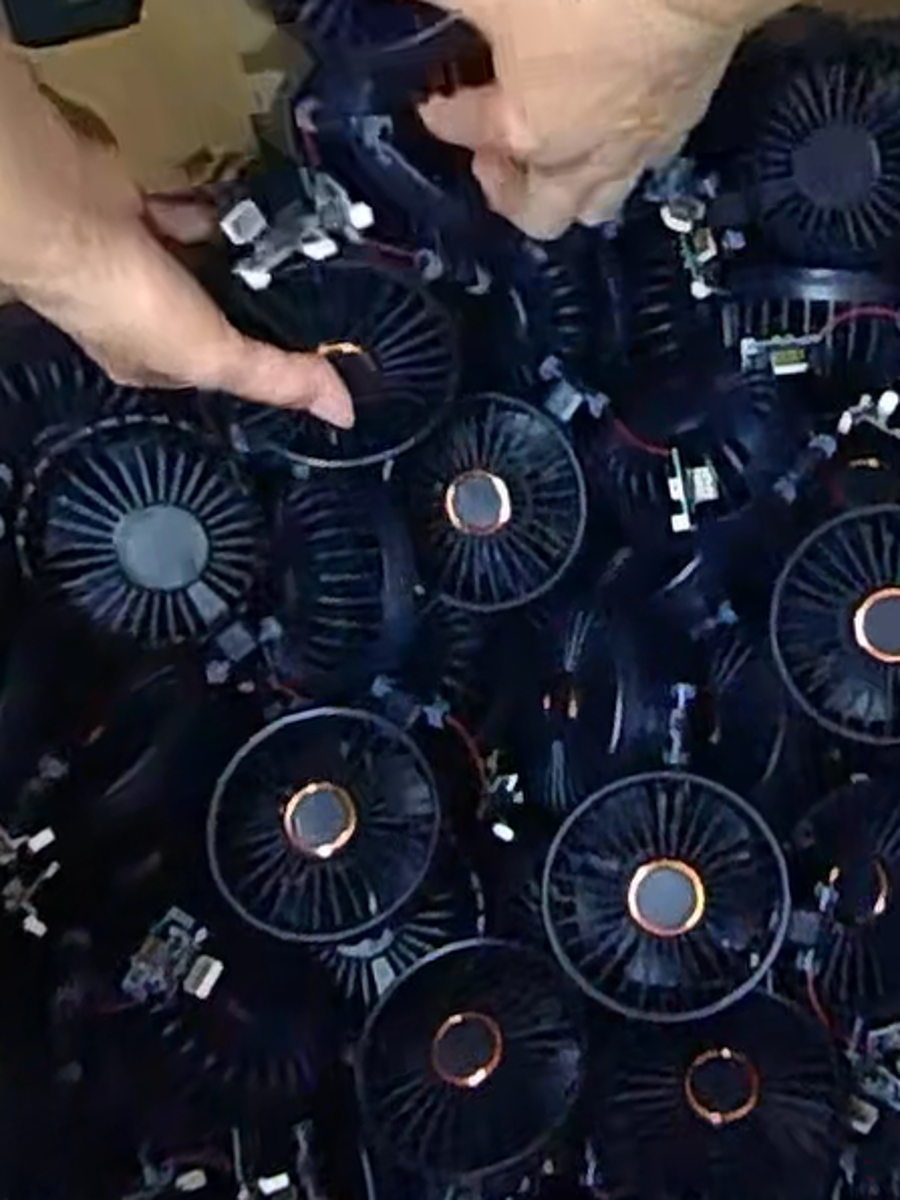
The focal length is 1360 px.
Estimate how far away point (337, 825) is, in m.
0.498
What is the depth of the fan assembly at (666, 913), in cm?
49.8
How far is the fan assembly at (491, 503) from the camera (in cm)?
53.8
